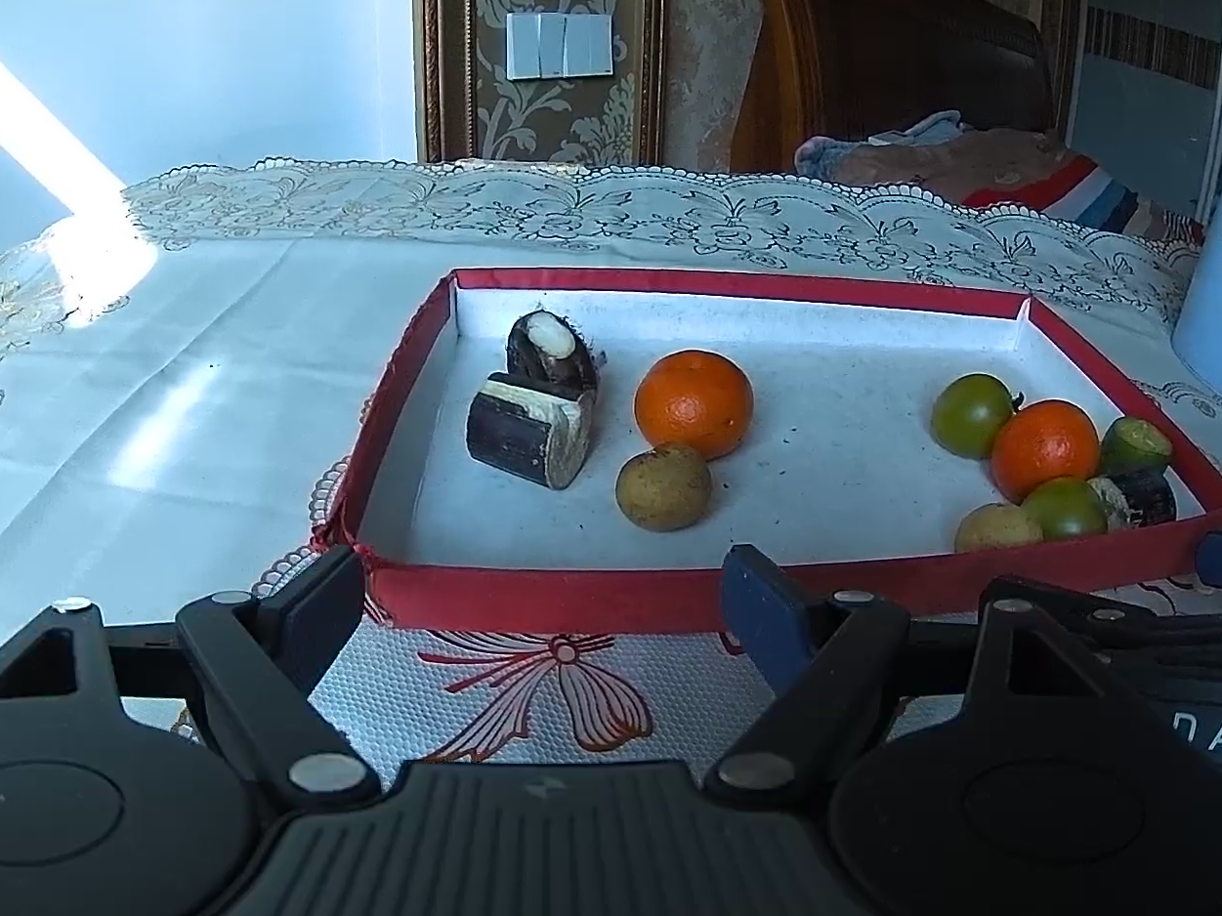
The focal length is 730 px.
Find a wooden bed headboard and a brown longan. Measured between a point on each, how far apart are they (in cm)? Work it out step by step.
Wooden bed headboard: at (895, 46), depth: about 131.0 cm
Brown longan: at (662, 485), depth: about 22.5 cm
Difference in the image plane: about 103.1 cm
Depth difference = 131.0 - 22.5 = 108.5 cm
Distance = sqrt(difference in the image plane^2 + depth difference^2) = sqrt(103.1^2 + 108.5^2) = 149.7 cm
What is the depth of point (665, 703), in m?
0.177
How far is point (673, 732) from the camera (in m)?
0.169
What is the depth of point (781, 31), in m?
1.101
